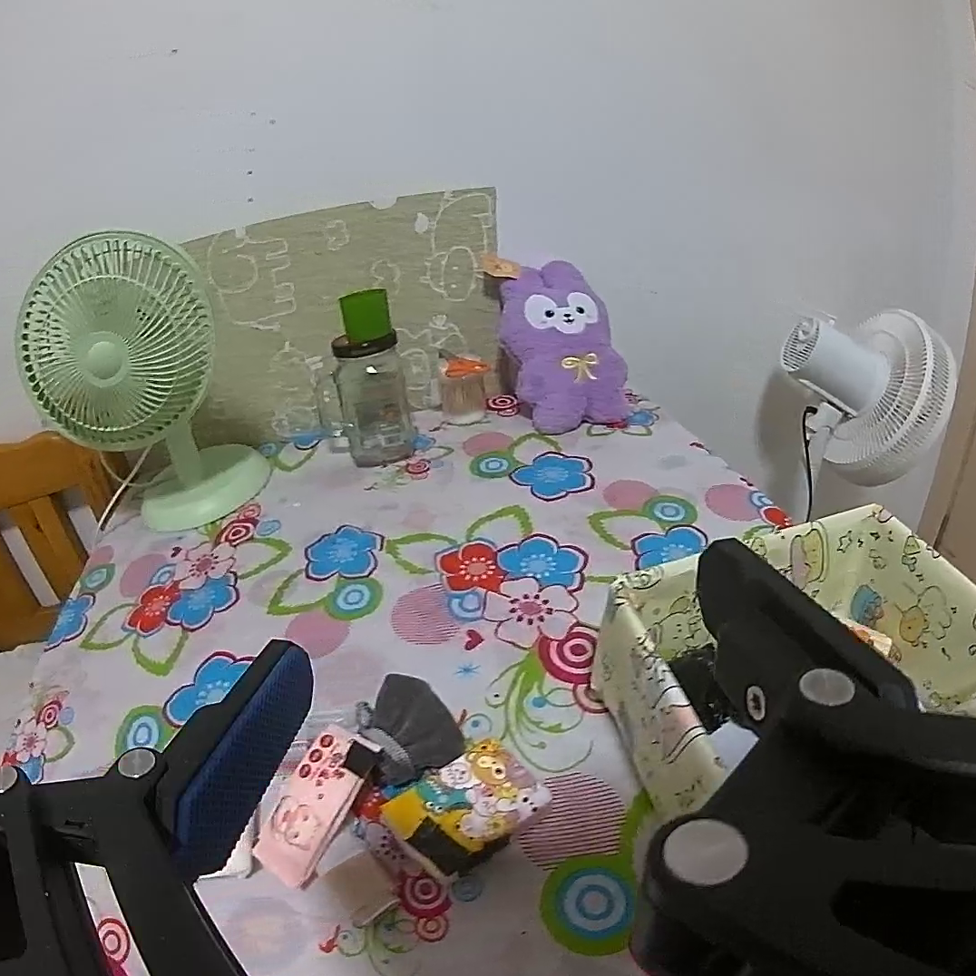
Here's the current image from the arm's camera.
Determine whether the purple plush at pixel column 551, row 325 is wider than 0.047 m.
Answer: Yes
What is the distance between the camera and the green fan at pixel column 113, row 336?
Answer: 0.363 m
What distance is the purple plush at pixel column 551, row 325 from the camera at?
Answer: 0.630 m
